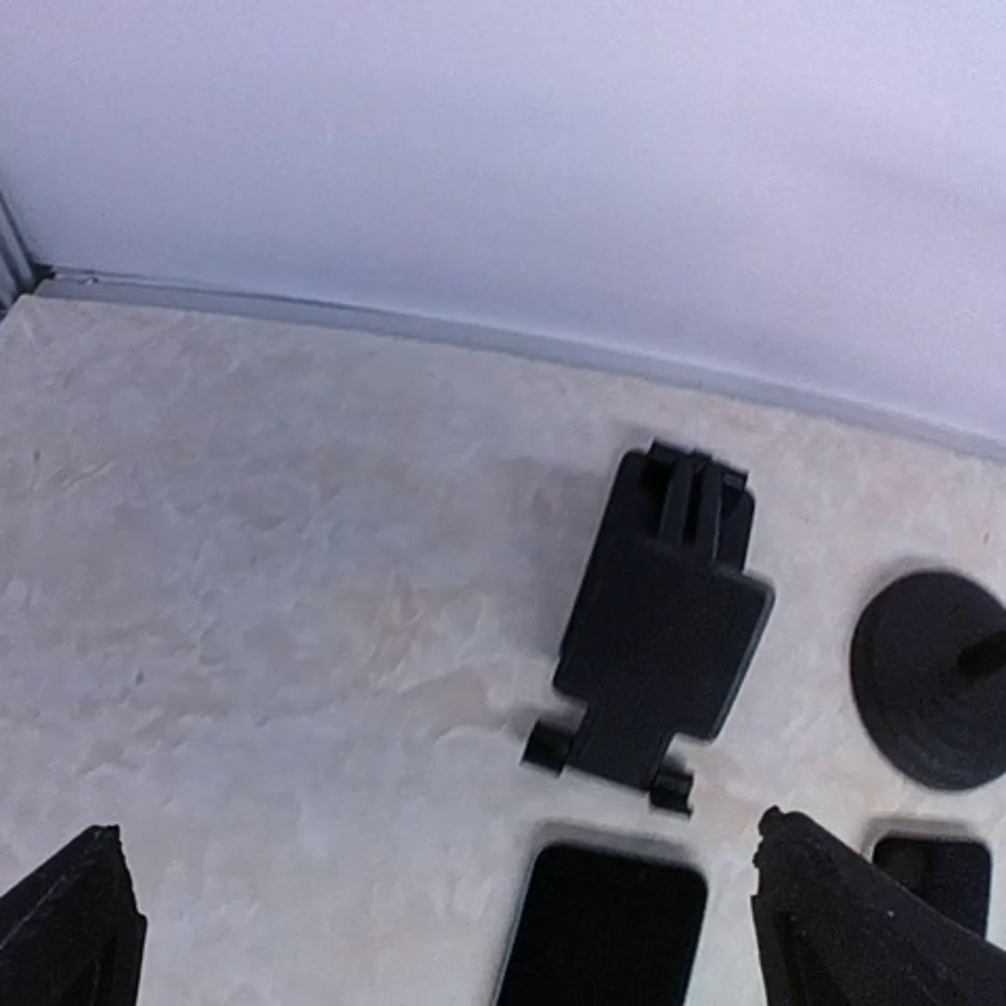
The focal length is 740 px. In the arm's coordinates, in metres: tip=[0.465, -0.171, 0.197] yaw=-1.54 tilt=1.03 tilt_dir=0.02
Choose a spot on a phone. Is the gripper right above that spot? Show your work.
Phone: pixel (608, 923)
Going straight down, the gripper lands at: (439, 910)
Gap right in the picture ≈ 0.063 m
Gap up in the picture ≈ -0.009 m
Picture right, in the arm's axes = (cos(yaw), sin(yaw)) = (cos(-1.54), sin(-1.54)) = (0.031, -1.000)
Picture up, in the arm's axes = (-sin(yaw), cos(yaw)) = (1.000, 0.031)
Move = gap right * picture right + gap up * picture up = 0.063 * (0.031, -1.000) + (-0.009) * (1.000, 0.031) = (-0.007, -0.063) m
Goal = tip + move = (0.465, -0.171) + (-0.007, -0.063) = (0.458, -0.234) m
Distance to move = sqrt((-0.007)^2 + (-0.063)^2) = 0.063 m
Lined up (within 0.02 m)? 0.063 >= 0.02, so no
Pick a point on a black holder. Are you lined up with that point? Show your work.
Black holder: pixel (669, 617)
Going straight down, the gripper lands at: (439, 910)
Gap right in the picture ≈ 0.086 m
Gap up in the picture ≈ 0.097 m
Picture right, in the arm's axes = (cos(yaw), sin(yaw)) = (cos(-1.54), sin(-1.54)) = (0.031, -1.000)
Picture up, in the arm's axes = (-sin(yaw), cos(yaw)) = (1.000, 0.031)
Move = gap right * picture right + gap up * picture up = 0.086 * (0.031, -1.000) + 0.097 * (1.000, 0.031) = (0.100, -0.083) m
Goal = tip + move = (0.465, -0.171) + (0.100, -0.083) = (0.565, -0.254) m
Distance to move = sqrt(0.100^2 + (-0.083)^2) = 0.130 m
Lined up (within 0.02 m)? 0.130 >= 0.02, so no
